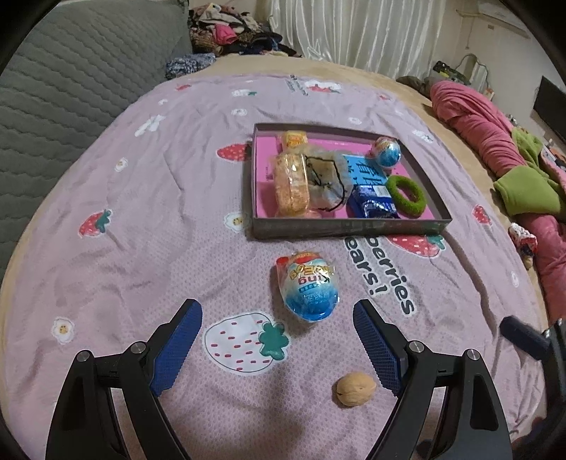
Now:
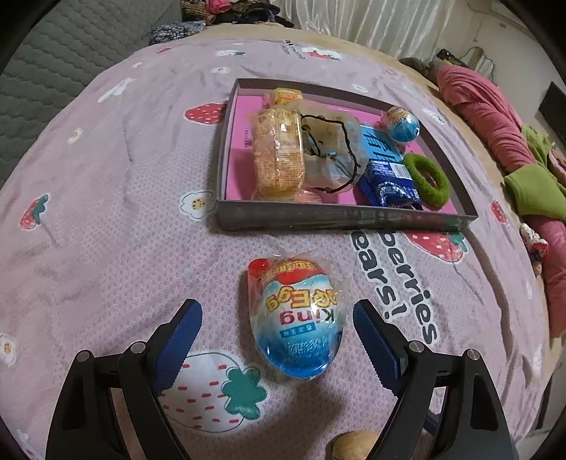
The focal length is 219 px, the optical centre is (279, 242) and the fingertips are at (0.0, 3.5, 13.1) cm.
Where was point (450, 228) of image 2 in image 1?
[428, 231]
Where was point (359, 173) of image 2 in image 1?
[346, 197]
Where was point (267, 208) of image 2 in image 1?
[285, 223]
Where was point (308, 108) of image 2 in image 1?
[310, 150]
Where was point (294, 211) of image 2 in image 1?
[304, 224]
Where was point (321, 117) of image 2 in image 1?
[320, 158]
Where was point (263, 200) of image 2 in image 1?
[283, 217]
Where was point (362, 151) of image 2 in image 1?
[354, 178]
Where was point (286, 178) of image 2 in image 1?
[297, 202]
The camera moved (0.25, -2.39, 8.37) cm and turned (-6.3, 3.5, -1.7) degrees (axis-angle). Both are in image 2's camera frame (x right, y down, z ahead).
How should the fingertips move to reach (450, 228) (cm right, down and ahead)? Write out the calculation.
Match in image 1: (428, 231)
Lens distortion: too large to triangulate
Depth by eye ≈ 20.4 cm
Right of the camera ≈ 20.6 cm
Down from the camera ≈ -1.7 cm
From the fingertips = (right, down, depth) − fingertips = (20.6, -1.7, 20.4) − (0.0, 3.5, 13.1) = (20.6, -5.2, 7.3) cm
Is that point where the fingertips would close? no
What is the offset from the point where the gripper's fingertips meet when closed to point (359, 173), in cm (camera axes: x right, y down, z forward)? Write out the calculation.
Match in image 1: (346, 197)
Lens distortion: too large to triangulate
Depth by eye ≈ 16.6 cm
Right of the camera ≈ 6.6 cm
Down from the camera ≈ -5.7 cm
From the fingertips = (right, down, depth) − fingertips = (6.6, -5.7, 16.6) − (0.0, 3.5, 13.1) = (6.6, -9.2, 3.5) cm
Is that point where the fingertips would close? no
